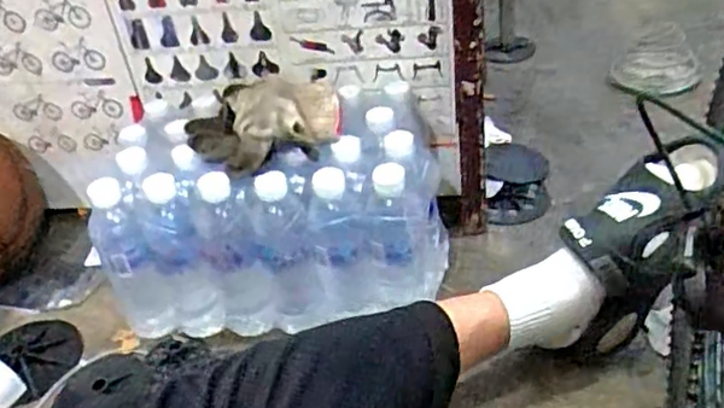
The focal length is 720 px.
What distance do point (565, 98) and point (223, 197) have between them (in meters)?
0.758

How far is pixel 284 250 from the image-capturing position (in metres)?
0.781

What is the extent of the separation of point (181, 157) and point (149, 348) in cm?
24.0

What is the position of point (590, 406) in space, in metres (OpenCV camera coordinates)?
(0.234, 0.207, 0.738)

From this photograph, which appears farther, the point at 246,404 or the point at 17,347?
the point at 17,347

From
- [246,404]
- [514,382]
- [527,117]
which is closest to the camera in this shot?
[246,404]

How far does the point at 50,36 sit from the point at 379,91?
0.426m

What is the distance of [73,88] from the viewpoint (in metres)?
0.960

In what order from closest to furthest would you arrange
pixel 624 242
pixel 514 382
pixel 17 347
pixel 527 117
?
pixel 624 242 → pixel 514 382 → pixel 17 347 → pixel 527 117

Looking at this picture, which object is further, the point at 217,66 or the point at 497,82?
the point at 497,82

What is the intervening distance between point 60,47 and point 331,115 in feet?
1.262

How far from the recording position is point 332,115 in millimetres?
811

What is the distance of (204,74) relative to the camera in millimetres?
928

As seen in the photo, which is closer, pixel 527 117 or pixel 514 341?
pixel 514 341

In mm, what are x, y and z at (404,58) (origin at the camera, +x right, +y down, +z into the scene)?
(53, -180, 892)

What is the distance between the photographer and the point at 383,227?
762mm

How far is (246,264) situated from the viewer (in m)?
0.795

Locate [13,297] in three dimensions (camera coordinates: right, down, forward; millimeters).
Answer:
(-469, 126, 970)

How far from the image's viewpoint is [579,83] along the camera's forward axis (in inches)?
51.03

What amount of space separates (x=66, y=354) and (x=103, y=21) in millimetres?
412

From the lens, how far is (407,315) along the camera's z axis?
25.84 inches

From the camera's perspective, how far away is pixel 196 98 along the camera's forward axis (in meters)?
0.940

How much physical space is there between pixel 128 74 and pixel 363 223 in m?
0.400
